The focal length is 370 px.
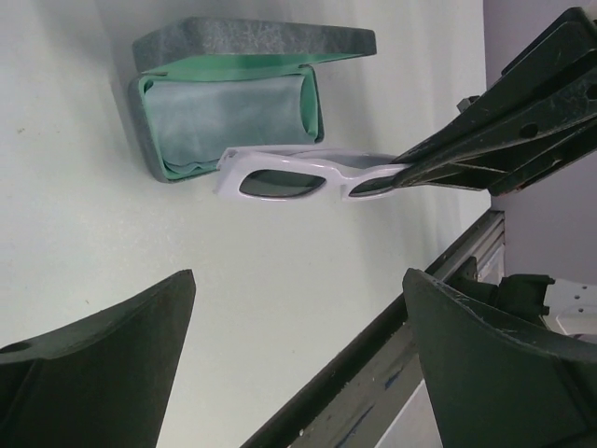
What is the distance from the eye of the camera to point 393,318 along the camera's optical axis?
1.606ft

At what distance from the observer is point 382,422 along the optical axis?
18.73 inches

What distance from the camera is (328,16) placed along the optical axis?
352mm

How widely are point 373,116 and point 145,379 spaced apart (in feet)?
1.248

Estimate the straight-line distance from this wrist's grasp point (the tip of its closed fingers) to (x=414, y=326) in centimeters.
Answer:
5.0

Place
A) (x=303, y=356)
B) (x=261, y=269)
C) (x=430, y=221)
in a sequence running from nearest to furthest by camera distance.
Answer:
1. (x=261, y=269)
2. (x=303, y=356)
3. (x=430, y=221)

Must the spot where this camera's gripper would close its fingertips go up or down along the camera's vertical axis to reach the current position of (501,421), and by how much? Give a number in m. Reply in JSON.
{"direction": "down", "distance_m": 0.024}

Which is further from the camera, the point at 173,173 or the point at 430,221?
the point at 430,221

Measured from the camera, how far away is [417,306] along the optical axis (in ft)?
0.434

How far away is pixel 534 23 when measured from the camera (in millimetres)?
662

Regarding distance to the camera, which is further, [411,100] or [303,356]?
[411,100]

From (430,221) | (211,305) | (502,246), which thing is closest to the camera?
(211,305)

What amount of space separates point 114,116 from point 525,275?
0.579m

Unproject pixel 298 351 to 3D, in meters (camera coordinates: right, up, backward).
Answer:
(-0.004, -0.121, -0.355)

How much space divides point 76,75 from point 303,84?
0.179 meters

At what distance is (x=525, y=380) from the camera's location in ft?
0.226

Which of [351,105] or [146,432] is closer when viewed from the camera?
[146,432]

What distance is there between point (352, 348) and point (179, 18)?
0.363 m

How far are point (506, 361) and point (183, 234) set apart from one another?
0.223 m

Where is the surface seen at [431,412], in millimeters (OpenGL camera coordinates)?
(215, -307, -599)

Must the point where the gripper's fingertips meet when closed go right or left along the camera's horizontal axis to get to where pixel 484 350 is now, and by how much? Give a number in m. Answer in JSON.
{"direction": "right", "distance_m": 0.044}

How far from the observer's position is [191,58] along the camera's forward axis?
6.90 inches

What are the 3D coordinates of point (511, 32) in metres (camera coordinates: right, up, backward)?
(0.400, 0.371, -0.687)

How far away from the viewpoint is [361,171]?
0.736 ft

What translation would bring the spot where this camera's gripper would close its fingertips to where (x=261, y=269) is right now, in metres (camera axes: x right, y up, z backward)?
(-0.032, -0.019, -0.163)

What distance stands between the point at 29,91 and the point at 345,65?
0.281 m

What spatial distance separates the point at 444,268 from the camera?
0.593m
